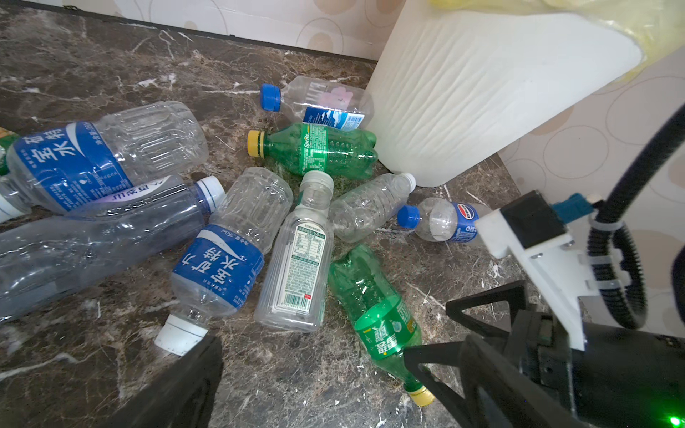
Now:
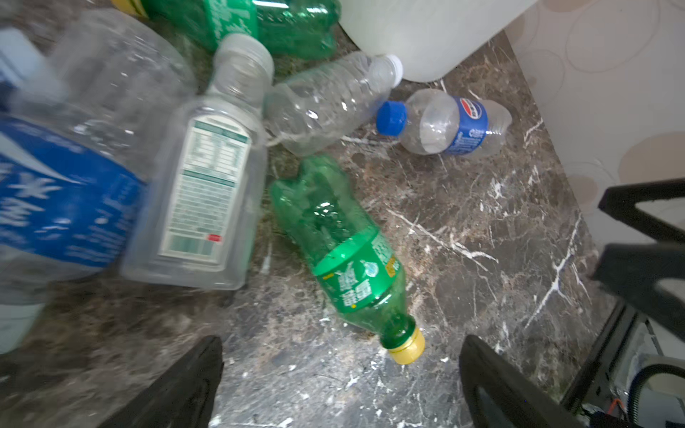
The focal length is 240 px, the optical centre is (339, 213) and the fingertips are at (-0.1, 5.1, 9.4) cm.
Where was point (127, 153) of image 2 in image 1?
[262, 244]
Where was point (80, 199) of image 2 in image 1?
[243, 270]
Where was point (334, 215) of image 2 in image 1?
[372, 288]
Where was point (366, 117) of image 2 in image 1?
[391, 215]
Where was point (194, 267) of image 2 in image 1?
[296, 314]
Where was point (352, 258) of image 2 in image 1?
[384, 318]
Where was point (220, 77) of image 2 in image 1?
[305, 197]
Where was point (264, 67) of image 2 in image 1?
[330, 188]
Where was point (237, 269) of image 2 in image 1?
[317, 317]
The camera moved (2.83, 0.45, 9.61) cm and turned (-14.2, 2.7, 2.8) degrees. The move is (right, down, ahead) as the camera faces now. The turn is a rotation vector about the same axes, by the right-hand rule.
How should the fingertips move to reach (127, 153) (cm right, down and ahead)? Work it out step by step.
Match in image 1: (262, 244)
Lens distortion: small
With the camera's turn undone = (262, 244) rotated by (14.2, -2.7, -2.8) degrees = (250, 188)
Disparity in x = 250 - 127 = 123 px
Pixels from centre = 250 - 339 = -89 px
Depth = (focal length * move right - pixels from centre * move ahead) / disparity = (240 * 2.83 - (-89) * 9.61) / 123 = (679.2 - (-855.29)) / 123 = 1534.49 / 123 = 12.5 cm
Right of the camera ≈ -11.1 cm
Down from the camera ≈ -2.9 cm
Offset = (right, down, depth) - fingertips = (-11.1, -2.9, 12.5) - (-0.1, 5.1, 9.4) = (-11.0, -8.0, 3.1) cm
Between the fingers? no
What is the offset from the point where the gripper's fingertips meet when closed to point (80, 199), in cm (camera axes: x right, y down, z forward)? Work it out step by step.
Match in image 1: (243, 270)
Lens distortion: small
With the camera's turn undone = (243, 270) rotated by (14.2, -2.7, -2.8) degrees = (234, 215)
Disparity in x = 234 - 80 = 154 px
Pixels from centre = 234 - 339 = -105 px
Depth = (focal length * move right - pixels from centre * move ahead) / disparity = (240 * 2.83 - (-105) * 9.61) / 154 = (679.2 - (-1009.05)) / 154 = 1688.25 / 154 = 11.0 cm
Right of the camera = (x - centre x) * depth / focal length = (80 - 339) * 11.0 / 240 = -11.9 cm
Down from the camera = (y - centre y) * depth / focal length = (199 - 213) * 11.0 / 240 = -0.6 cm
Offset = (right, down, depth) - fingertips = (-11.9, -0.6, 11.0) - (-0.1, 5.1, 9.4) = (-11.8, -5.7, 1.6) cm
Between the fingers? no
